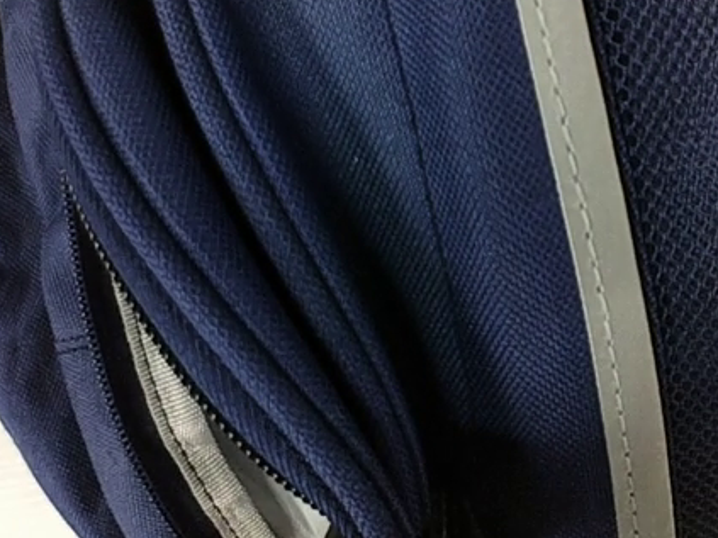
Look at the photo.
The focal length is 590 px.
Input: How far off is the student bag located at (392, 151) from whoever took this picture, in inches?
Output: The student bag located at (392, 151) sits about 3.1 inches away.
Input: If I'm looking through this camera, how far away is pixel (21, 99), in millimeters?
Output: 107 millimeters from the camera.
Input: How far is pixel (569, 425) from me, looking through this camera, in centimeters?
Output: About 7.8 centimeters.
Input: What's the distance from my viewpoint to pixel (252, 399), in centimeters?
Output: Roughly 7.2 centimeters.
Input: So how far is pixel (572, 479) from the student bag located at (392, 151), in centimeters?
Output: Around 5.5 centimeters.
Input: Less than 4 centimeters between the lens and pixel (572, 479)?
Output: nope
